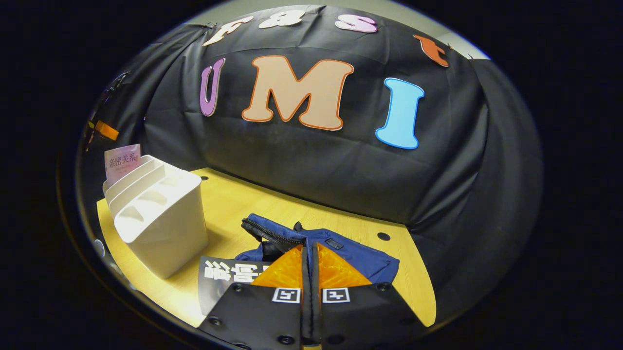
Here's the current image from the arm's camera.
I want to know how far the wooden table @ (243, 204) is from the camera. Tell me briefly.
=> The wooden table @ (243, 204) appears at a camera distance of 56.3 centimetres.
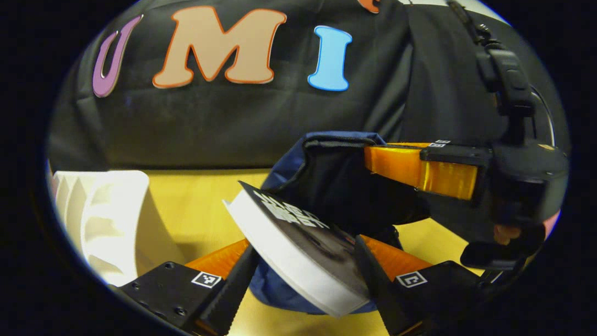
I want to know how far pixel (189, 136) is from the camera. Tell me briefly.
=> Pixel (189, 136) appears at a camera distance of 47.0 centimetres.
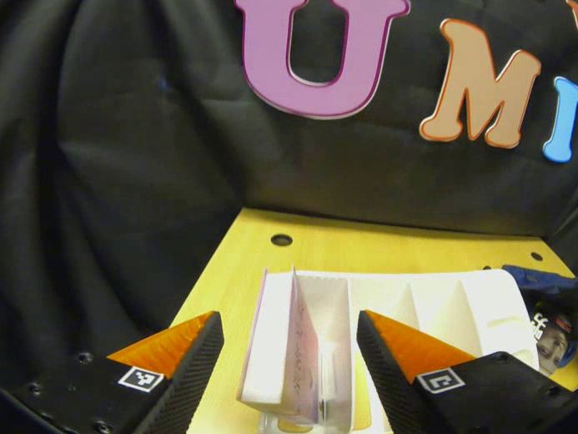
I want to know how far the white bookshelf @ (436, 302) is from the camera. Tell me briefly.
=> The white bookshelf @ (436, 302) appears at a camera distance of 32.6 centimetres.
